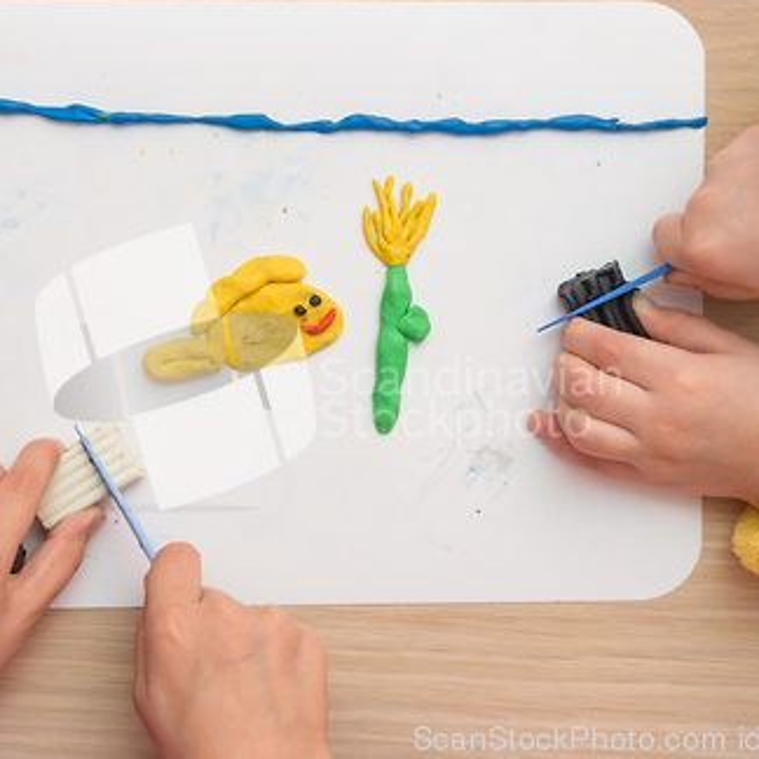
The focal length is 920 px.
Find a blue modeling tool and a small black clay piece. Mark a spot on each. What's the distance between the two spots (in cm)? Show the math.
Blue modeling tool: pixel (118, 500), depth ≈ 30.6 cm
Small black clay piece: pixel (598, 289), depth ≈ 31.5 cm
Gap across the image ≈ 17.8 cm
Depth gap = 31.5 - 30.6 = 0.9 cm
Distance = sqrt(gap across the image^2 + depth gap^2) = sqrt(17.8^2 + 0.9^2) = 17.8 cm
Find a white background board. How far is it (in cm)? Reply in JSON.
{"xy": [268, 204], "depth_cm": 32.0}
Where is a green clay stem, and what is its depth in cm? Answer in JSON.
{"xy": [394, 345], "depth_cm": 31.6}
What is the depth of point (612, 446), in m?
0.306
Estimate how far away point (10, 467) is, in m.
0.315
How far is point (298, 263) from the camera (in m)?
0.318
